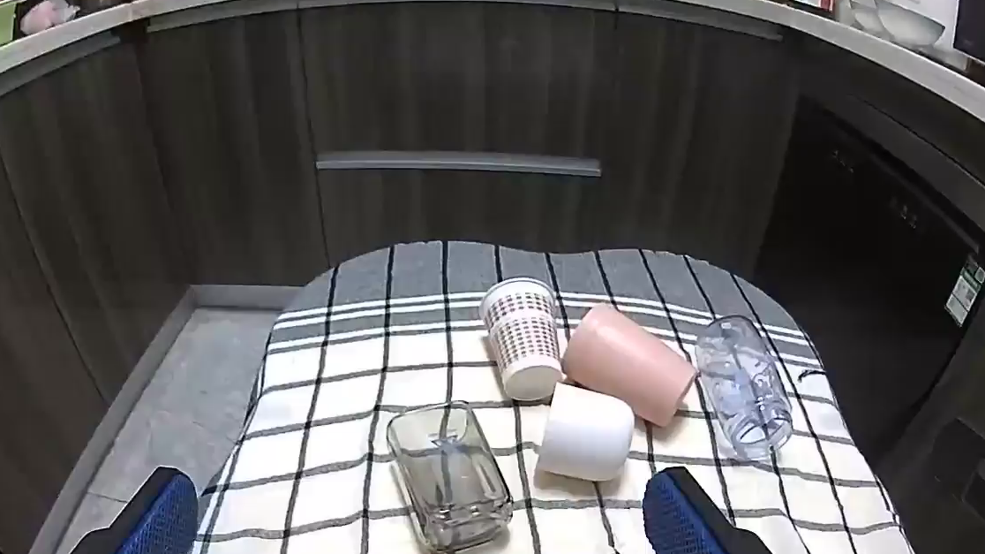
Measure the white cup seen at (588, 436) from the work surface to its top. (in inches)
2.5 in

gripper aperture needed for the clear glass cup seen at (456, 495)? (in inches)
2.5 in

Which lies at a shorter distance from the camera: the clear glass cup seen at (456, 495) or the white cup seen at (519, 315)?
the clear glass cup

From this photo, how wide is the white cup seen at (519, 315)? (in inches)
2.3 in

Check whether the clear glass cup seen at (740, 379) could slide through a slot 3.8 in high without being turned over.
yes

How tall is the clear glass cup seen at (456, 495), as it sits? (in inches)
2.2 in

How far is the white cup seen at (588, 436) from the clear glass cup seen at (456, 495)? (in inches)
4.1 in

